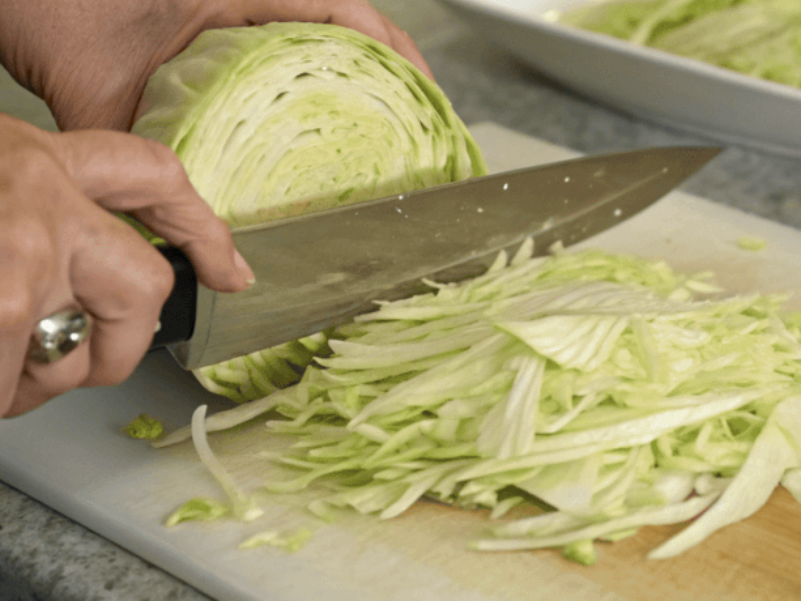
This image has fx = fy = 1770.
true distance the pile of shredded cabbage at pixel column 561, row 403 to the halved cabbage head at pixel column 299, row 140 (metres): 0.146
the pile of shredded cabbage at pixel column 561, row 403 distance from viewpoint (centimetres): 65.3
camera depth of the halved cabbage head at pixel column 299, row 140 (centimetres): 69.2
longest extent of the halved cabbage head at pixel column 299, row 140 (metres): 0.149
